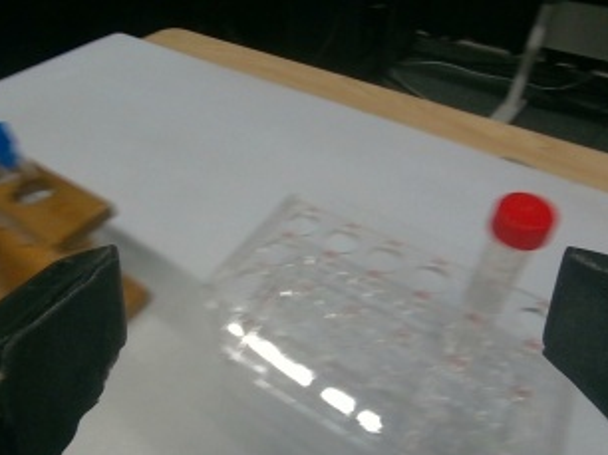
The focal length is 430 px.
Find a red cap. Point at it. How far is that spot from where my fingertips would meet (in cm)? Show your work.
Where the fingertips would meet: at (323, 263), depth: about 11.2 cm
Red cap: at (525, 215), depth: about 15.1 cm
Forward = object depth - fingertip depth = 15.1 - 11.2 = 3.9 cm
Right of the fingertips: about 7.4 cm
Down from the fingertips: about -1.4 cm
Straight-line distance = sqrt(forward^2 + right^2 + down^2) = sqrt(3.9^2 + 7.4^2 + (-1.4)^2) = 8.5 cm
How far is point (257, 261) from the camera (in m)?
0.21
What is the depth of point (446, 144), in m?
0.41
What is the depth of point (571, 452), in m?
0.21
